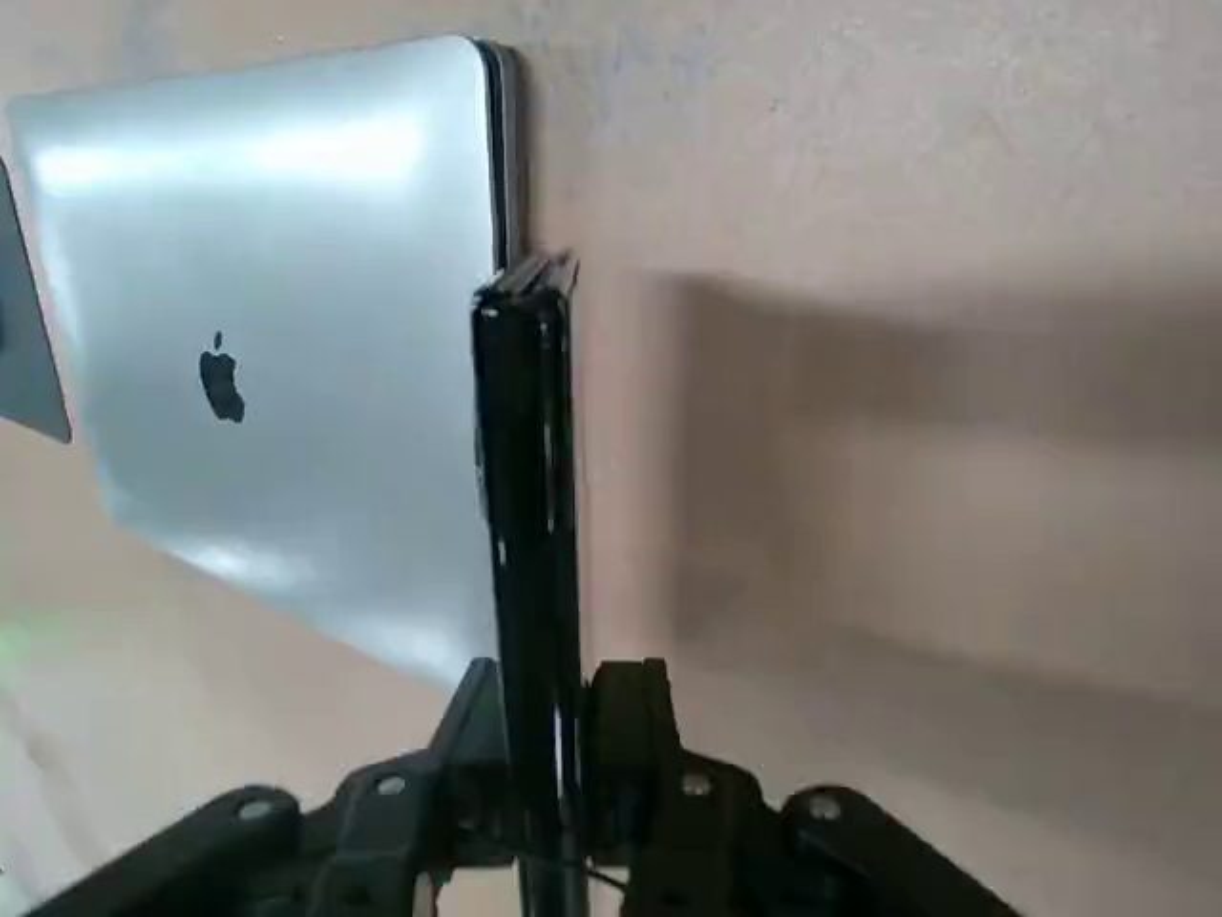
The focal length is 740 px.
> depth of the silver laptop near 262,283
Roughly 26.0 cm
